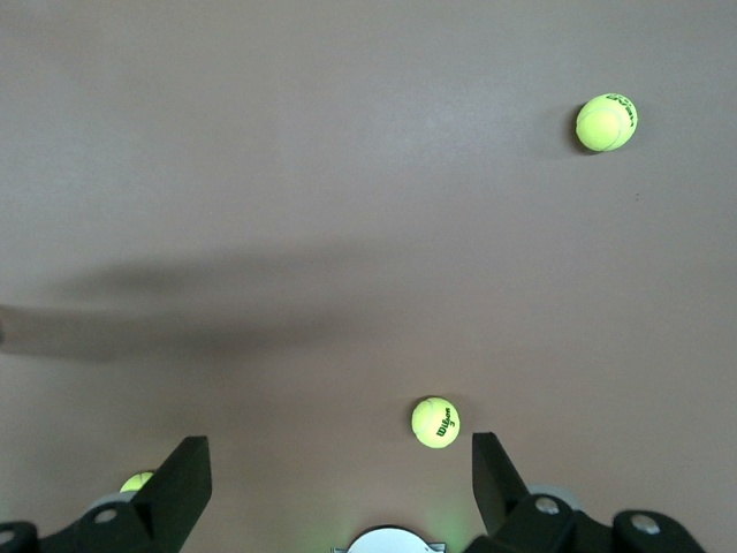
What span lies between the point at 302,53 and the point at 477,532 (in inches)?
30.24

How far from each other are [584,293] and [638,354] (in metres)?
0.129

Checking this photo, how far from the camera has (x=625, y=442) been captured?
2.237 feet

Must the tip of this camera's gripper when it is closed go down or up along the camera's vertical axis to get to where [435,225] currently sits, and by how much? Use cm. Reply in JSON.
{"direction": "up", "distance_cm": 13.3}

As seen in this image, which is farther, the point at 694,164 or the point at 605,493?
the point at 605,493

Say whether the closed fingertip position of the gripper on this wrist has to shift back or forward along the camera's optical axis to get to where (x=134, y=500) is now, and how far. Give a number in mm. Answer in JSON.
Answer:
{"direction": "back", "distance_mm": 51}

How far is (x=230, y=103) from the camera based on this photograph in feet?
1.908

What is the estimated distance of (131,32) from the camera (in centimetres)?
56.4

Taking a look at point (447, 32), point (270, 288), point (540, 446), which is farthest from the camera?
point (540, 446)

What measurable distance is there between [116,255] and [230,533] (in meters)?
0.488

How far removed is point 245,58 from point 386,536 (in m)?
0.732

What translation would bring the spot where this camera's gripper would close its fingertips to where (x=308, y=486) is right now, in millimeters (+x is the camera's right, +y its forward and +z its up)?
(-91, 548, -275)

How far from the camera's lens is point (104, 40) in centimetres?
56.7

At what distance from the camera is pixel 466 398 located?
67.1 cm

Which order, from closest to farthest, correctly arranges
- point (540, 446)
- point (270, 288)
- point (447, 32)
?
point (447, 32) < point (270, 288) < point (540, 446)

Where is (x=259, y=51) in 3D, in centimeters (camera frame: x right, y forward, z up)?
(-14.3, 56.6, 29.1)

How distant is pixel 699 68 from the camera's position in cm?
56.0

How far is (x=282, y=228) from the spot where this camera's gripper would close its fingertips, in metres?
0.485

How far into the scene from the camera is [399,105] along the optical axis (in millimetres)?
578

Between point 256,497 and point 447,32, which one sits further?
point 256,497

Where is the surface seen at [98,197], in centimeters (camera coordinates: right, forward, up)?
(-37.9, 61.3, 11.2)

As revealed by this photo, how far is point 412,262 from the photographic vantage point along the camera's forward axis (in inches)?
24.61

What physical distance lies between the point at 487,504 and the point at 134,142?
0.634m

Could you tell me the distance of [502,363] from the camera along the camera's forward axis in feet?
2.154

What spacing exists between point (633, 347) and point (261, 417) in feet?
1.855

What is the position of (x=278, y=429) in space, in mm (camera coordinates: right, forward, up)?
(-145, 689, -234)
